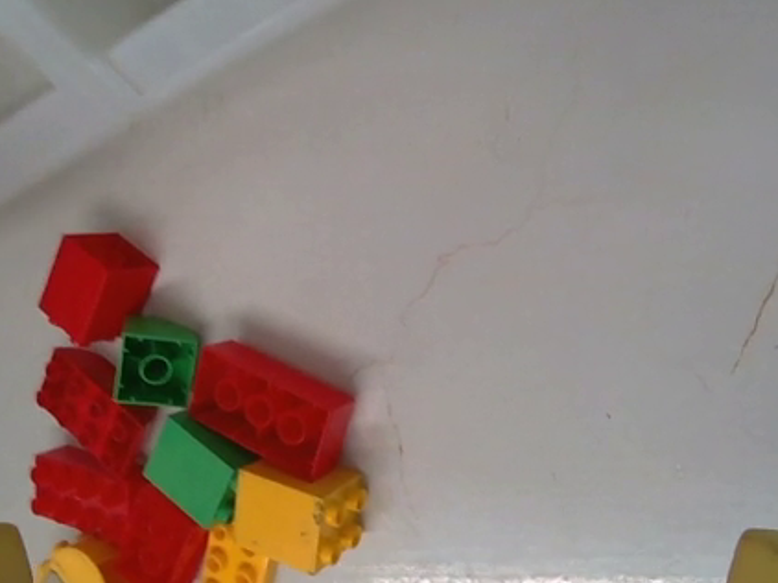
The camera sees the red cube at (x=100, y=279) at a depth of 305 mm.
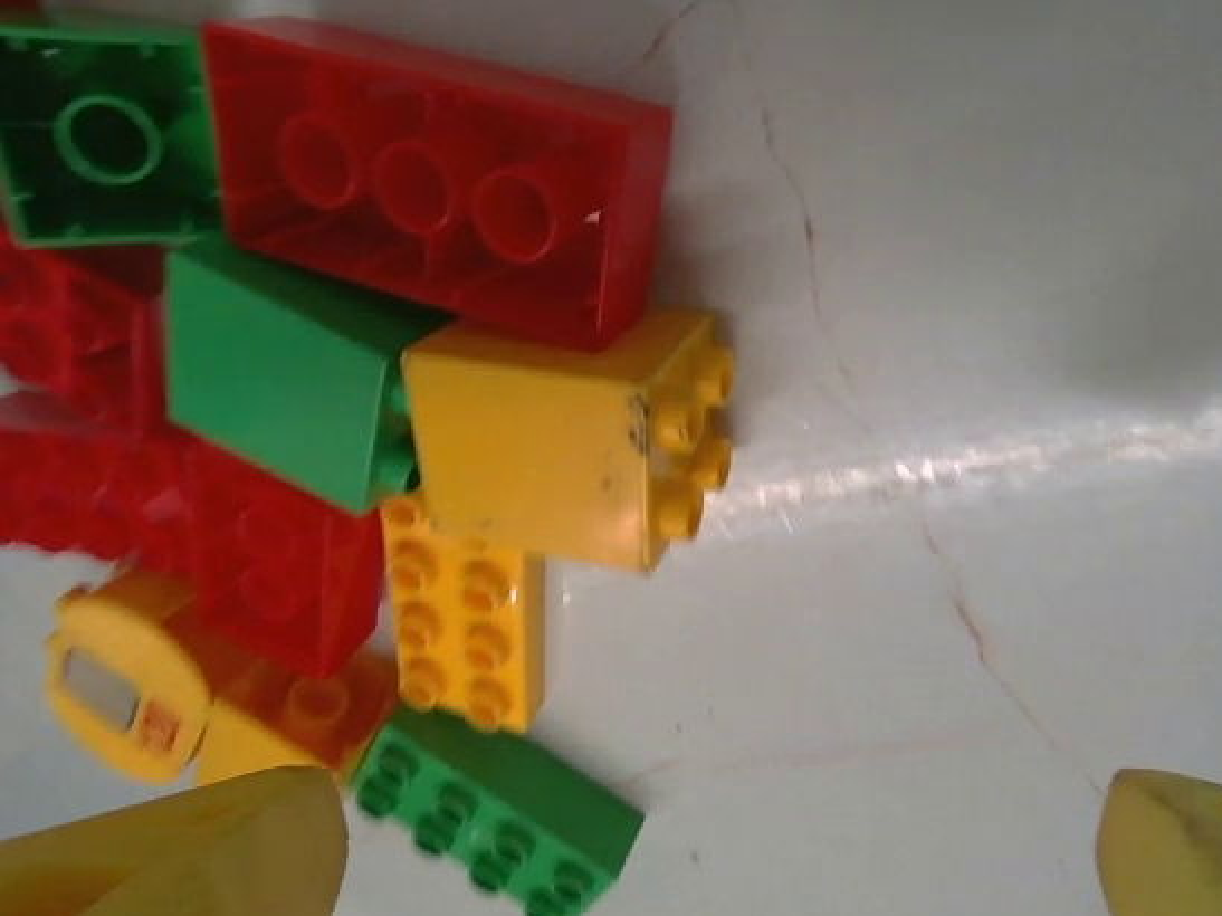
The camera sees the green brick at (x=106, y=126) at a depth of 138 mm.
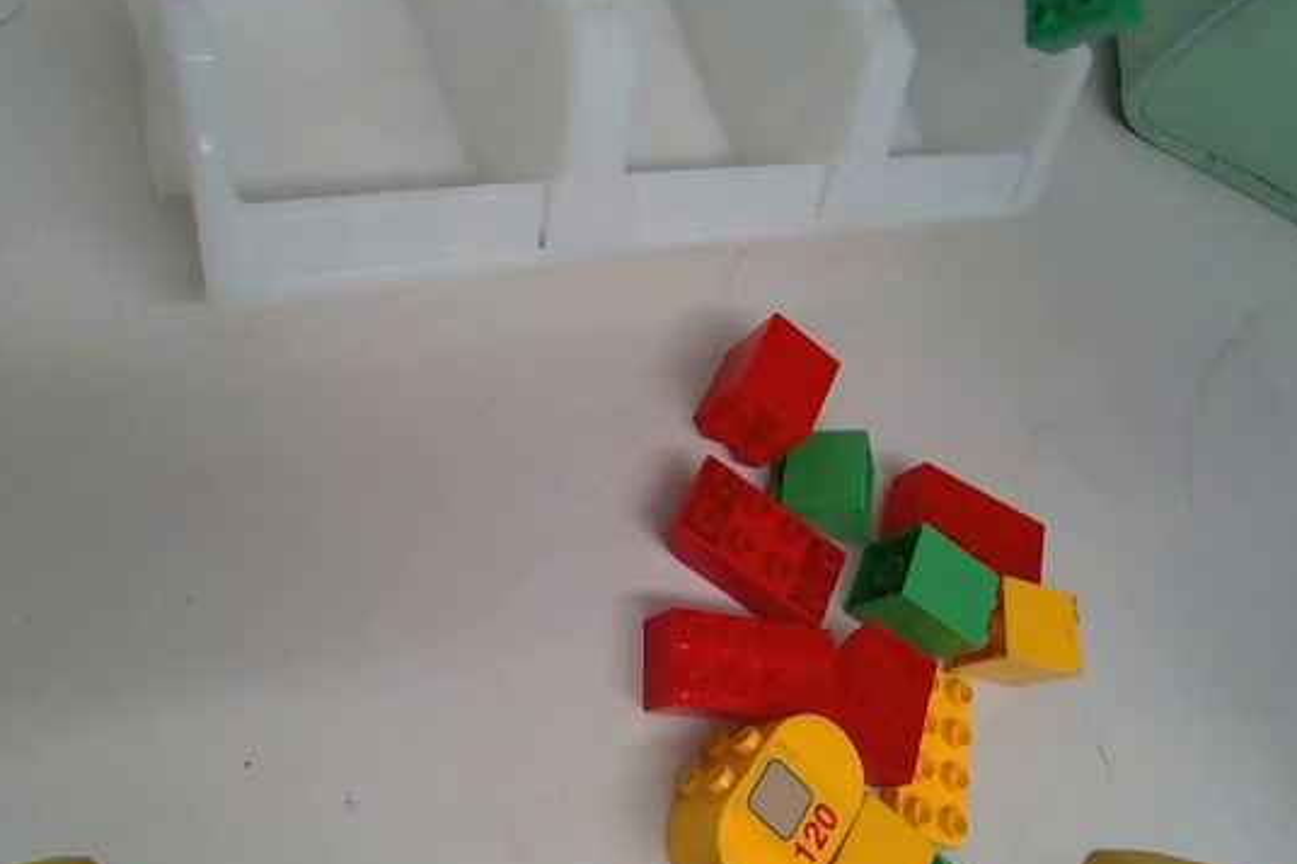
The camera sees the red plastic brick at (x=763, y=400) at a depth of 327 mm.
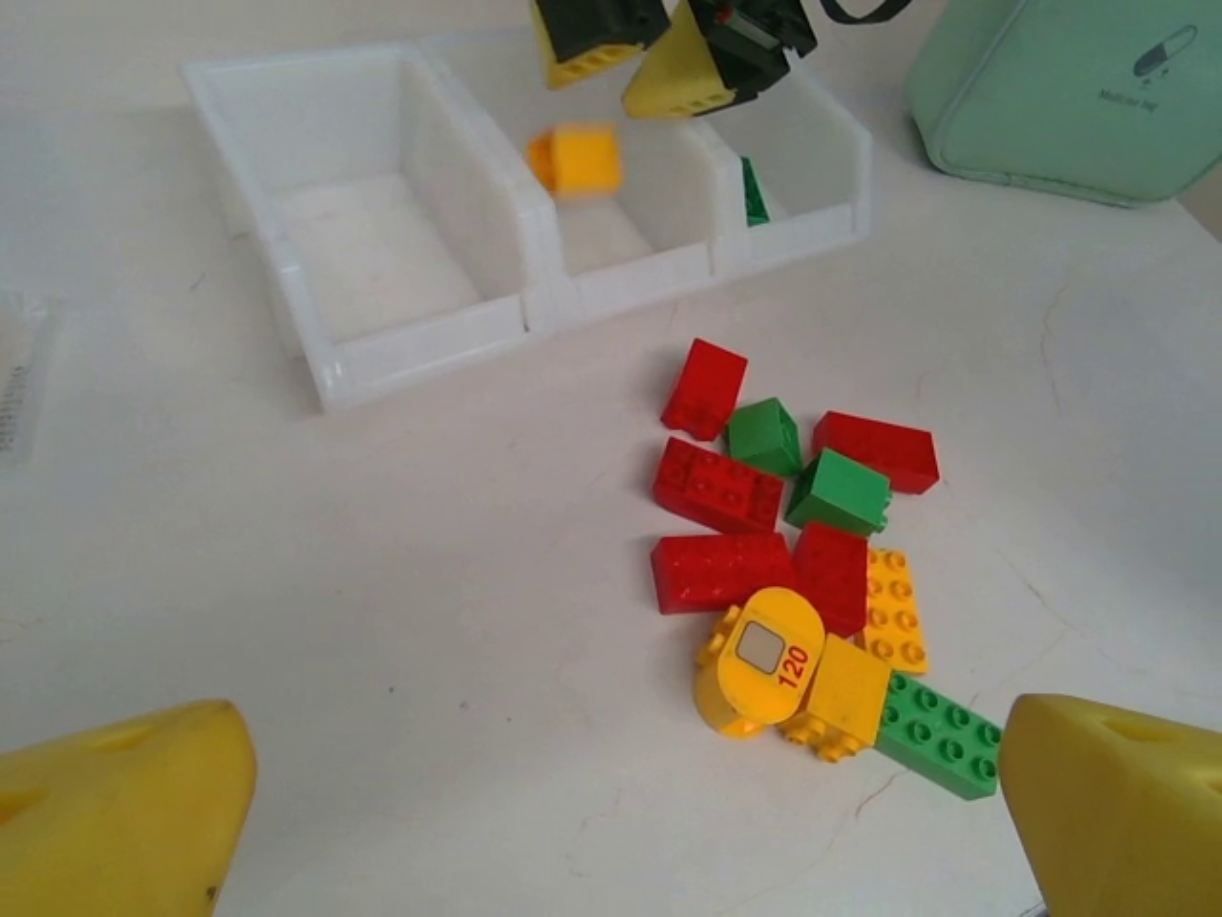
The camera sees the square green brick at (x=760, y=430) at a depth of 390 mm.
